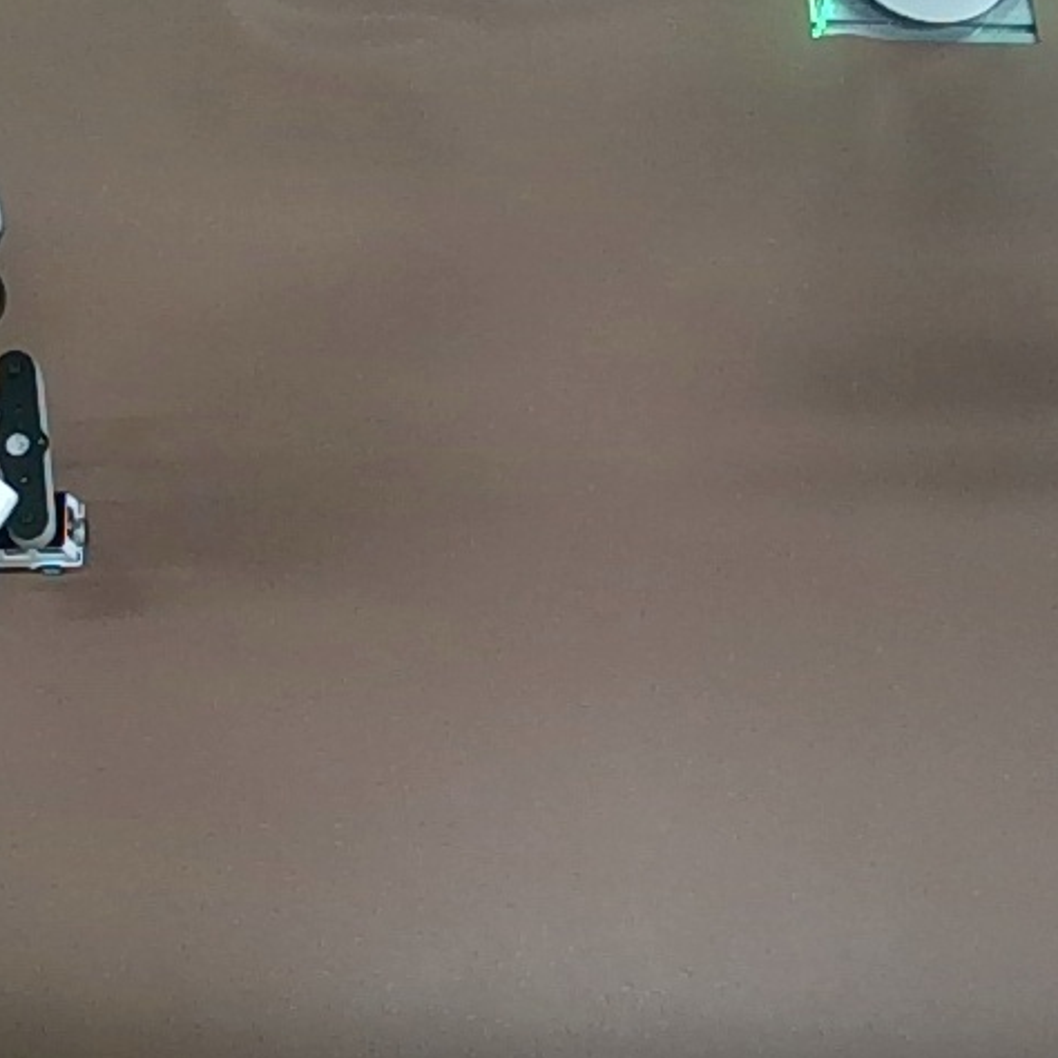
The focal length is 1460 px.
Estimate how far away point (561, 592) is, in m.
1.089
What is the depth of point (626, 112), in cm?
121.4
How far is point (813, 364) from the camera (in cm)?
114.6
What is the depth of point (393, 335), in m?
1.155
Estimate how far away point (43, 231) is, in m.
1.185
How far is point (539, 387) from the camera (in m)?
1.141
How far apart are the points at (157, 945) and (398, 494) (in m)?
0.373
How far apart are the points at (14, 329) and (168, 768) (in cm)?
37.2
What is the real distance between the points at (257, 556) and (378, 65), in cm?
43.5
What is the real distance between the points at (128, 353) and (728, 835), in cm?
57.8
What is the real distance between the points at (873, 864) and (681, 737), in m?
0.156
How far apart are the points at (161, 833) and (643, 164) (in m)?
0.664
